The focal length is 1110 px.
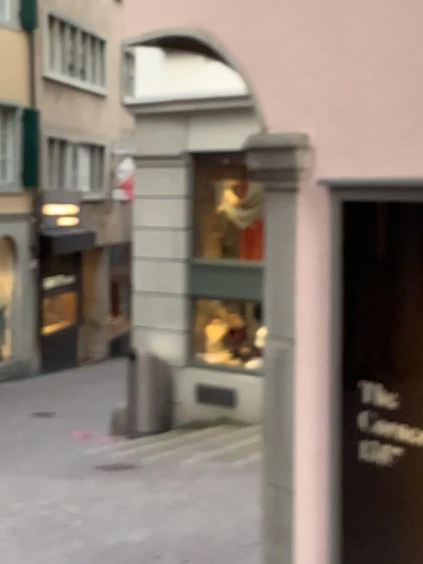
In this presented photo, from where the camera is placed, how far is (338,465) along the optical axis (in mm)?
3743

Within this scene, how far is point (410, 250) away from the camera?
11.1ft

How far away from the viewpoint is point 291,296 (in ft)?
12.5

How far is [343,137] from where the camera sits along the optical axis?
361 cm

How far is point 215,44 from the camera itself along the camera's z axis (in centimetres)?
411

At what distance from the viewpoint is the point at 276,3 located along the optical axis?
3819 millimetres
